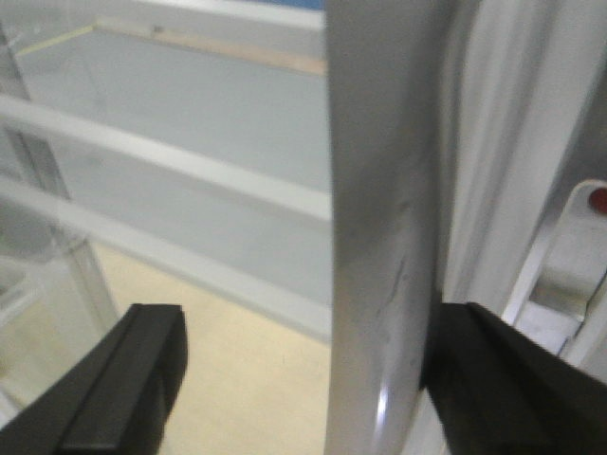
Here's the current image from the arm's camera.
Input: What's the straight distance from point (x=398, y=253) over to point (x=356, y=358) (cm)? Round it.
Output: 3
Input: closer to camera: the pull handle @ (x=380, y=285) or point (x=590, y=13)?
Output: pull handle @ (x=380, y=285)
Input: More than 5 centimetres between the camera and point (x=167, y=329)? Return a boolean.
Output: True
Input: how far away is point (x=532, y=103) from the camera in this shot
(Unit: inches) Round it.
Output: 9
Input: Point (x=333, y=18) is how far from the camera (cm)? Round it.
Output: 7
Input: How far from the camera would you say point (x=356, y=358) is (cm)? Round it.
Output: 10
